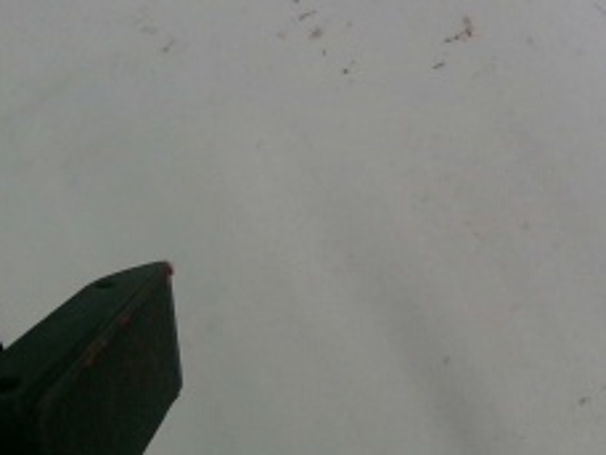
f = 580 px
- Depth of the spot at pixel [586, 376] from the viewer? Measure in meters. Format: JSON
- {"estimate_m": 0.218}
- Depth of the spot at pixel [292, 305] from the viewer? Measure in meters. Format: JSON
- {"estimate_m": 0.244}
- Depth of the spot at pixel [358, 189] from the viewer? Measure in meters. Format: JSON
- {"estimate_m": 0.249}
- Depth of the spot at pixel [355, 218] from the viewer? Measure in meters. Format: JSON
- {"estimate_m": 0.247}
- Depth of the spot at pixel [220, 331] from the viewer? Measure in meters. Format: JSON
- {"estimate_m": 0.248}
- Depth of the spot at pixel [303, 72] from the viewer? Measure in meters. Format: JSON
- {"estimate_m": 0.263}
